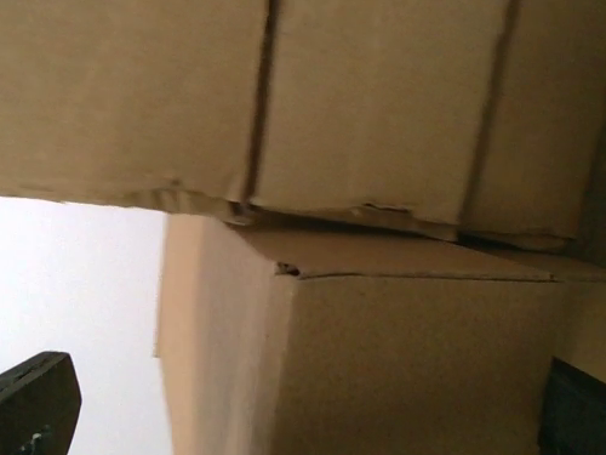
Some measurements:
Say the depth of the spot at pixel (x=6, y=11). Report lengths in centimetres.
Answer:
6.4 cm.
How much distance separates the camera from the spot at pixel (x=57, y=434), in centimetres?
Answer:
8.7 cm.
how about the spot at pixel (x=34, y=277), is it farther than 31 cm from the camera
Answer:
Yes.
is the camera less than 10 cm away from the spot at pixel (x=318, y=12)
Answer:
Yes.
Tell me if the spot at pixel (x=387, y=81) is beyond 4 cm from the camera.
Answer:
Yes.
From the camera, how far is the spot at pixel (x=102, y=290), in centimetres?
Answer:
42.2 cm.
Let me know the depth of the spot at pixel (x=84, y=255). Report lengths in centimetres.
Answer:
40.7 cm.
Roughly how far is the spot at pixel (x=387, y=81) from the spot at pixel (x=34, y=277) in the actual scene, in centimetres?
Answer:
39.9 cm.
